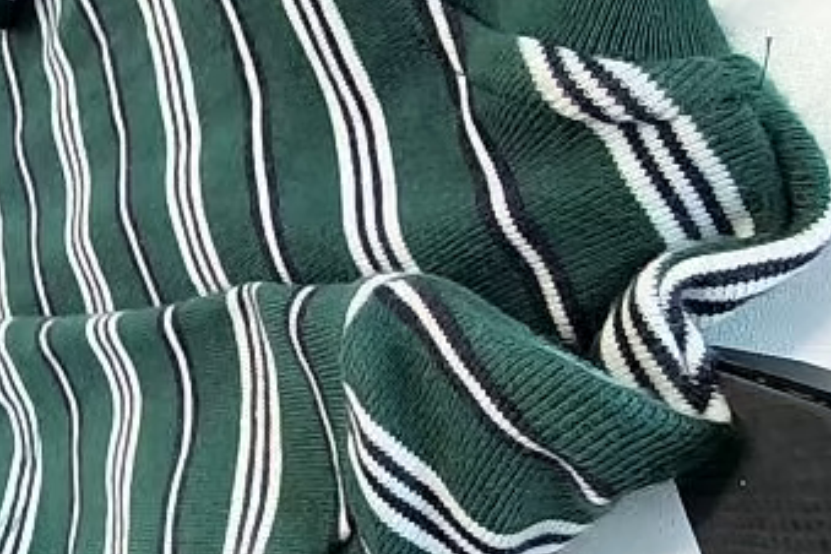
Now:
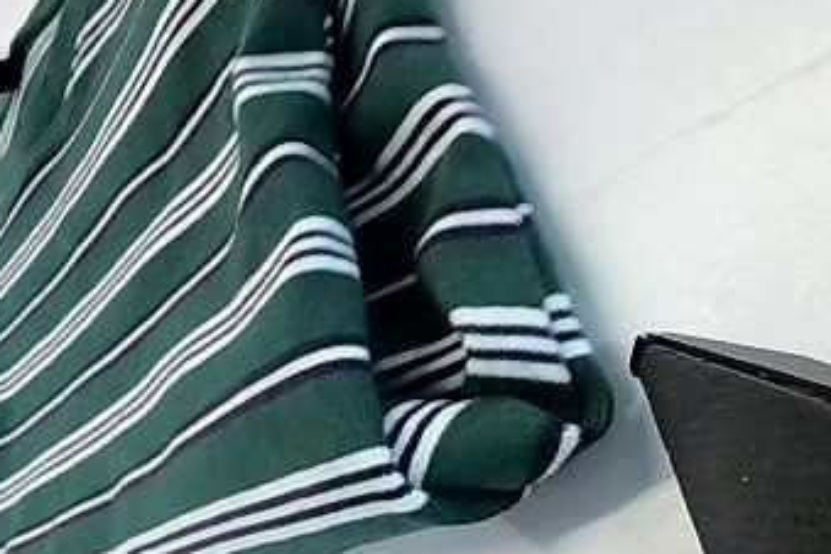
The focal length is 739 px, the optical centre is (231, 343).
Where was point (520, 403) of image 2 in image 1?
moved
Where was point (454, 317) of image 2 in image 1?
moved
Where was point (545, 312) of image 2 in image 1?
moved
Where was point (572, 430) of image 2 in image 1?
moved
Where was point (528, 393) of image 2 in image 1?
moved
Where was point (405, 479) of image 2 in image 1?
moved
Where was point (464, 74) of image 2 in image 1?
moved
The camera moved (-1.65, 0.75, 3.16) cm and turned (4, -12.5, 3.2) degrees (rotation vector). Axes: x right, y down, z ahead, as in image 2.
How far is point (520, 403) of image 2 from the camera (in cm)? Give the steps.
Match in image 1: it moved, so can't triangulate
Depth by eye ≈ 11.6 cm
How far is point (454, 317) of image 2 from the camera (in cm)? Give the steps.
Match in image 1: it moved, so can't triangulate
Depth by eye ≈ 12.6 cm
